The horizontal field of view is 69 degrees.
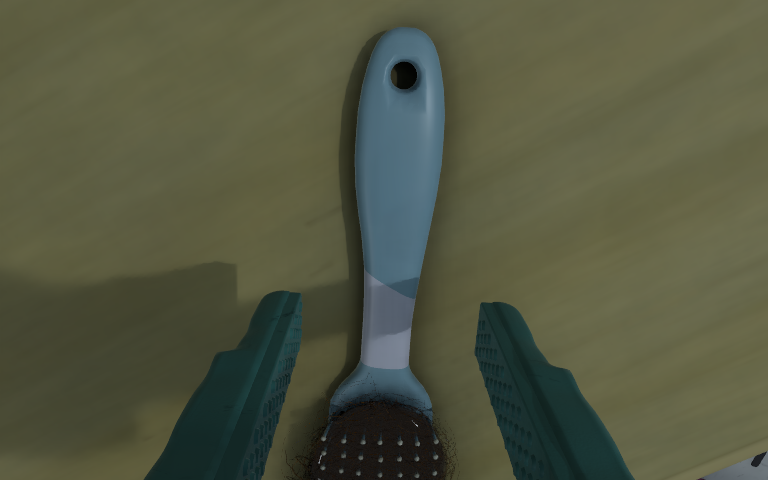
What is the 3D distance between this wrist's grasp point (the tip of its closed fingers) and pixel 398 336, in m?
0.04

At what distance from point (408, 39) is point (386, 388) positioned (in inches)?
4.86

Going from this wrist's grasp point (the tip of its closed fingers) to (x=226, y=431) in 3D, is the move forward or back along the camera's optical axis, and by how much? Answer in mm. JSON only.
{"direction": "back", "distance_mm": 68}

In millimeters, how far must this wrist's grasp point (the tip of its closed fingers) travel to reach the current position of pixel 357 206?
51

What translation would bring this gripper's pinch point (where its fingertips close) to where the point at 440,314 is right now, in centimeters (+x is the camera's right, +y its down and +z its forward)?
(2.0, 0.4, 4.7)

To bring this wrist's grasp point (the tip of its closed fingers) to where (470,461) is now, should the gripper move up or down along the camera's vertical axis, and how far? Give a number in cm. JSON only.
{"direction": "down", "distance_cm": 6.7}

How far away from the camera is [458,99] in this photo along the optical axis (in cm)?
18.9

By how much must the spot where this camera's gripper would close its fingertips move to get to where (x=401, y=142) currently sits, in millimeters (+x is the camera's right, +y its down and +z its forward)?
(4, -56, 13)

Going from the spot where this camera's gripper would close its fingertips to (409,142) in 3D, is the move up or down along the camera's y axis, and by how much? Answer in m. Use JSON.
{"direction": "up", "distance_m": 0.056}

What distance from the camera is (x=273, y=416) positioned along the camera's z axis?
0.12m

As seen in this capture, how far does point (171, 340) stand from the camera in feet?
0.70

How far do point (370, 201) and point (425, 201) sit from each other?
0.02 metres

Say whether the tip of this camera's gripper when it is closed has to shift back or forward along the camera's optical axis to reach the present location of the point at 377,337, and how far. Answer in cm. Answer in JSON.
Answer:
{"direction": "forward", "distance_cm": 3.5}

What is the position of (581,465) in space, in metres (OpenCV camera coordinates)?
(0.034, 0.038, 0.096)

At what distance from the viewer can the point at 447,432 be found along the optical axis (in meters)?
0.21

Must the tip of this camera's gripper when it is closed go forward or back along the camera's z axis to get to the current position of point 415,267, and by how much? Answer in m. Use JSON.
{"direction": "forward", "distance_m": 0.028}

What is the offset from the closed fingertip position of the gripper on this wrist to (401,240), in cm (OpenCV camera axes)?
(0.4, -2.4, 2.3)

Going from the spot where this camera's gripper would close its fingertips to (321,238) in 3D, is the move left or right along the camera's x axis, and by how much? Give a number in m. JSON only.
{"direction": "left", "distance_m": 0.024}

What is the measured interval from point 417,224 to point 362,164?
0.03 m

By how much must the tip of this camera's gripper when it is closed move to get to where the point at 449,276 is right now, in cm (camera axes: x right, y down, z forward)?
(2.3, -1.1, 4.2)
